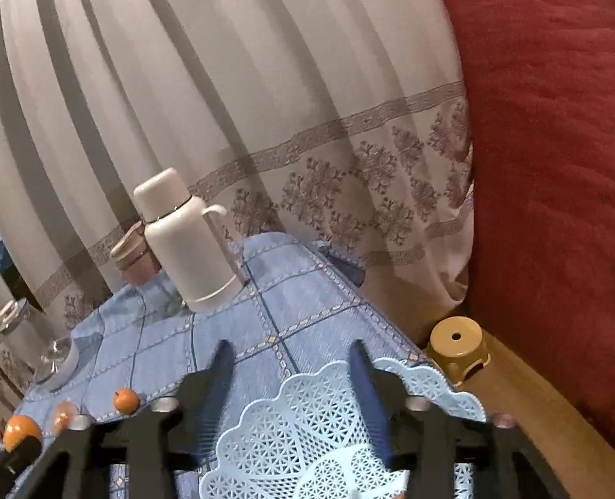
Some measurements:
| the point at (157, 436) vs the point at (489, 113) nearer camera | the point at (157, 436) |
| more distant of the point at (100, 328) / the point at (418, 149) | the point at (418, 149) |
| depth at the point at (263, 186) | 72 cm |
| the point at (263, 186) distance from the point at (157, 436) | 69 cm |
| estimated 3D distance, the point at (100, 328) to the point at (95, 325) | 2 cm |
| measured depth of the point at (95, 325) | 57 cm |
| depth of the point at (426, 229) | 88 cm |
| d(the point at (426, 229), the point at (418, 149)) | 25 cm |
